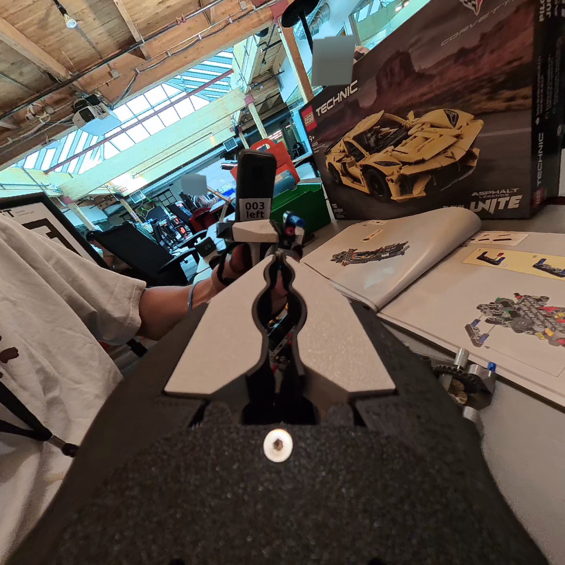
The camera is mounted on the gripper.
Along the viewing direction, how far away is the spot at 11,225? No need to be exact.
approximately 32 cm

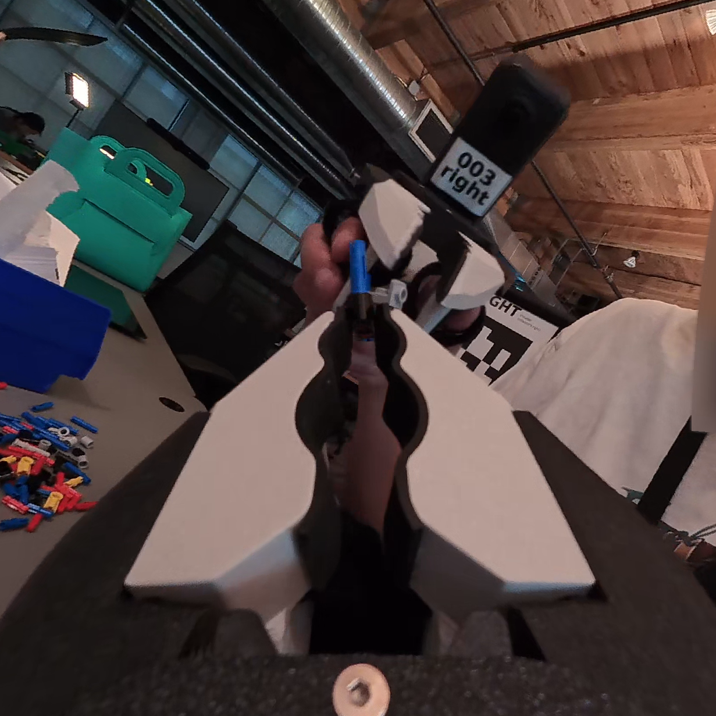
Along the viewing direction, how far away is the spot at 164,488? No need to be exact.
approximately 8 cm

